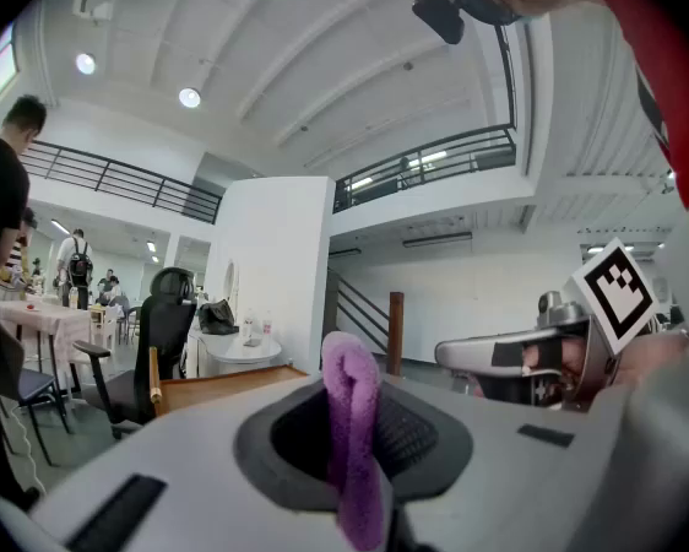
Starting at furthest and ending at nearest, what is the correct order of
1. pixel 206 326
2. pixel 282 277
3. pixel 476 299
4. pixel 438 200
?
pixel 476 299 → pixel 438 200 → pixel 282 277 → pixel 206 326

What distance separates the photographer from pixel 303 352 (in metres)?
1.079

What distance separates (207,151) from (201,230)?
80.21 inches

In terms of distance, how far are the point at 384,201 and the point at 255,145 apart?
4.251 m

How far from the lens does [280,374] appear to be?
75.5 centimetres

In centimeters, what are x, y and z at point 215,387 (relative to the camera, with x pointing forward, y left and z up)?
(52.6, 47.3, -39.9)

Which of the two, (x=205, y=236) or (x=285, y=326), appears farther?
(x=205, y=236)

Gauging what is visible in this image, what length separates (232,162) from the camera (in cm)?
405.5

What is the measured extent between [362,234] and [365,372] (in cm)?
313.4

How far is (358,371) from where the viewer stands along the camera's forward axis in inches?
3.39

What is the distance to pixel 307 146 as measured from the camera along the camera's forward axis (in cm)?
453.7

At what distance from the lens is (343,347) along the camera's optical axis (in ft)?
0.296

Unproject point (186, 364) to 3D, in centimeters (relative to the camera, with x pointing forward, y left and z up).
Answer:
(104.2, 117.9, -64.8)

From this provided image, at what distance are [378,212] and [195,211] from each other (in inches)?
154.79

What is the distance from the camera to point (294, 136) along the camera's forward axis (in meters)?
4.241

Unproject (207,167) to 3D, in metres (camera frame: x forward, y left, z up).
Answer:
(3.733, 3.454, 2.805)

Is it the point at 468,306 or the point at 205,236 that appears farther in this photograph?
the point at 205,236

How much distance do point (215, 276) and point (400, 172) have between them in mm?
3481

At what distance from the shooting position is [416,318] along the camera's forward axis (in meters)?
3.130

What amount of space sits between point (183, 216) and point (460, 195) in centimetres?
504.3

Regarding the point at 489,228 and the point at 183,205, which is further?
the point at 183,205

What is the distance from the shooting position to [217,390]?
19.99 inches

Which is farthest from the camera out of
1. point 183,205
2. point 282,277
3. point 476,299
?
point 183,205
